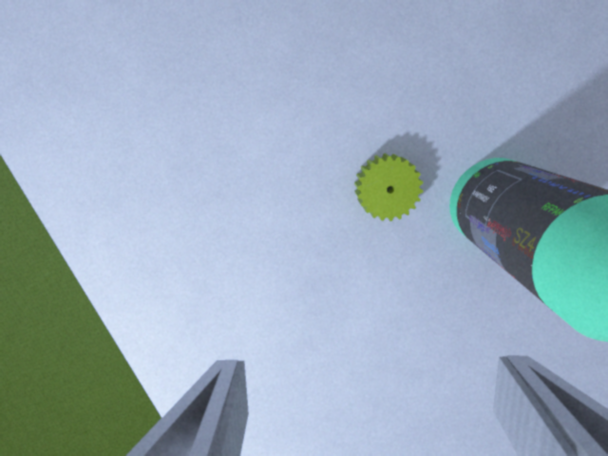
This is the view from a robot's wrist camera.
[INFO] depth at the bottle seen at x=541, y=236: 22 cm
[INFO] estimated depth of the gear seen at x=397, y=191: 31 cm
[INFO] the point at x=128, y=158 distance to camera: 32 cm
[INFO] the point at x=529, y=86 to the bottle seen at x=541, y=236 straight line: 15 cm
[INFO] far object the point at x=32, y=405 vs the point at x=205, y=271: the point at x=32, y=405
